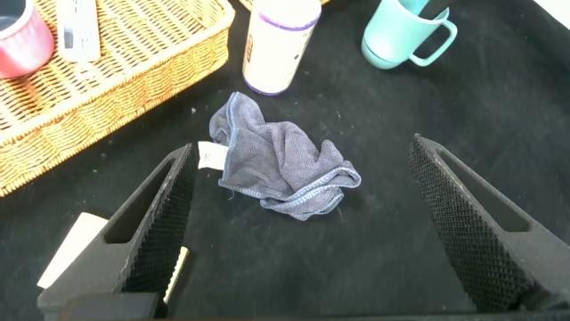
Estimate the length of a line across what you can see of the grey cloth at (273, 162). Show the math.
True span: about 15.6 cm
Opposite edges: (209, 128), (341, 199)
Span in pixels = sqrt((341 - 209)^2 + (199 - 128)^2) = 150 px
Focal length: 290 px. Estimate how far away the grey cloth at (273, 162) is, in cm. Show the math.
Distance = focal length * true span / span in pixels = 290 * 15.6 / 150 = 30.2 cm
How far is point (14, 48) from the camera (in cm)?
26.2
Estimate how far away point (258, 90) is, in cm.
34.9
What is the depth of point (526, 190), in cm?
38.9
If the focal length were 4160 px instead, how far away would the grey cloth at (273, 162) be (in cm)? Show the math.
Distance = focal length * true span / span in pixels = 4160 * 15.6 / 150 = 432.6 cm
